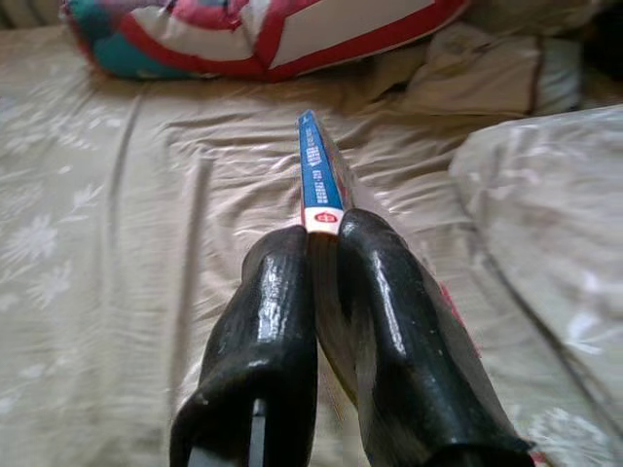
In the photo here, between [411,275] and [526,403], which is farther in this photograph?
[526,403]

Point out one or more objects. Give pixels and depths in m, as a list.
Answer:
- thin blue-edged plastic bag (317, 175): 0.120 m

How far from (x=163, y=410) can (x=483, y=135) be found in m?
0.517

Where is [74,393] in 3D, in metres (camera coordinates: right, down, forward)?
(-0.249, 0.175, 0.414)

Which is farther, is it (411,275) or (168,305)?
(168,305)

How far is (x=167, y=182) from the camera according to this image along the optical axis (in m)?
0.651

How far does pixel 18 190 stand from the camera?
2.217 feet

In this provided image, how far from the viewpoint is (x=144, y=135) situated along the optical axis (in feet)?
2.481

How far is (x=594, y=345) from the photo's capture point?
0.337 m

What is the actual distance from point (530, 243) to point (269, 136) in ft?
1.535

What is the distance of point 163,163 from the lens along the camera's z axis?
68.7 cm

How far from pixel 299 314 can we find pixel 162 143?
743 millimetres

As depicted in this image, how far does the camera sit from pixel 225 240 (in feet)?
1.812

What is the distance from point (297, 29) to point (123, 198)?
0.437 meters

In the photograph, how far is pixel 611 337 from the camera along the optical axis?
1.080ft

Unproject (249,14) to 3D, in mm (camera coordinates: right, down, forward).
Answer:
(-113, -421, 757)

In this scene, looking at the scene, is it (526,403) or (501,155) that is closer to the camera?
(526,403)

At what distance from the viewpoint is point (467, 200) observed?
0.529 meters
